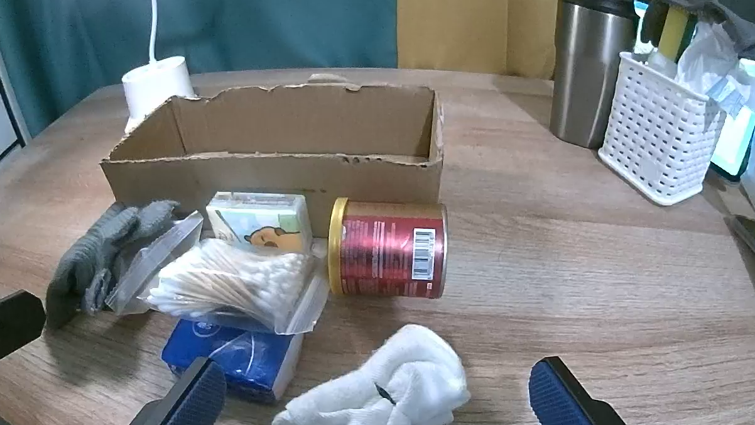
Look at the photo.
Operator: In a camera frame with z pointing forward, is the z-offset from the white desk lamp to the blue packet at [238, 353] positive or negative?
Robot: negative
Operator: In a depth map coloured red for near and blue for far, would the grey sock at [100, 258] be bluer than the steel tumbler?
Robot: no
Operator: If the image is given a quarter turn counterclockwise, would the white desk lamp end up below or above the steel tumbler?
Robot: below
Operator: Starting from the centre of the picture, which direction leads toward the white desk lamp, right or left?
Robot: left
Operator: After rotating the picture a whole turn, is the blue packet at [238, 353] on the left or right of the steel tumbler?
Robot: left
